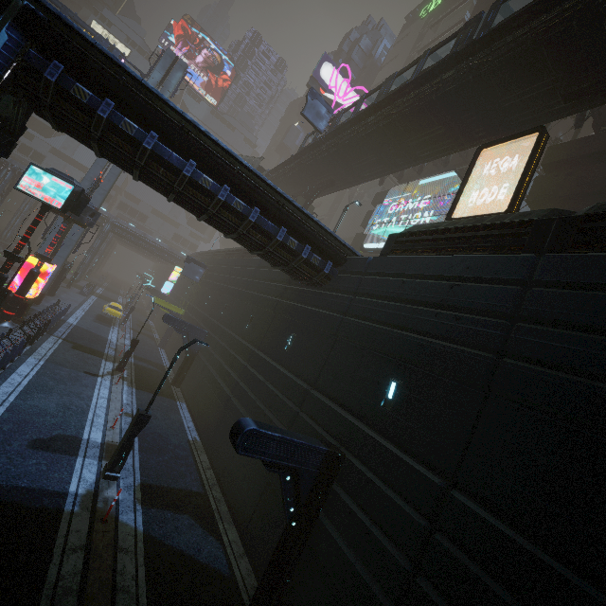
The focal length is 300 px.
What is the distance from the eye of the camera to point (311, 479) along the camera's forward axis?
8562 millimetres

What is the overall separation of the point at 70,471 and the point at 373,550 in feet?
33.0

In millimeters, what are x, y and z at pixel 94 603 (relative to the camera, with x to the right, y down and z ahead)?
(-4710, 6783, 6836)

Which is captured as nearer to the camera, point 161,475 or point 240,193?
point 240,193

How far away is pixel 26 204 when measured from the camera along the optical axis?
57.5 meters

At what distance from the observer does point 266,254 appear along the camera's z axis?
13367 millimetres

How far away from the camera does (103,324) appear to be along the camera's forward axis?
3219 centimetres

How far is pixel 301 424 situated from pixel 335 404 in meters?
1.57

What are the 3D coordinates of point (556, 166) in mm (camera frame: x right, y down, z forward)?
(17111, -9243, 20469)

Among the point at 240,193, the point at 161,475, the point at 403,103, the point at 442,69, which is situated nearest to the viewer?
the point at 240,193

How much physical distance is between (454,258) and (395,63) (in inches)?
2833

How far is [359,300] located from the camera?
12.0 m

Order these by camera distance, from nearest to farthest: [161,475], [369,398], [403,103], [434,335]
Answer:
[434,335]
[369,398]
[161,475]
[403,103]

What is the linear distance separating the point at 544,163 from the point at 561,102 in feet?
24.0

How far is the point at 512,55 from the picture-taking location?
45.1 feet

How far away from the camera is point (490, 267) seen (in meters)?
8.35

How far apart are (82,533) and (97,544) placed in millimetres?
555

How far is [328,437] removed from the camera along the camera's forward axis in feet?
33.0

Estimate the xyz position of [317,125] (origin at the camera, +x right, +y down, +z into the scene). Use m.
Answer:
(1.26, -15.30, 26.11)

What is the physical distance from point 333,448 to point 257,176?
966cm

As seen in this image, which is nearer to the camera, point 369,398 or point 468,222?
point 369,398

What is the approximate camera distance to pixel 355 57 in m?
74.4
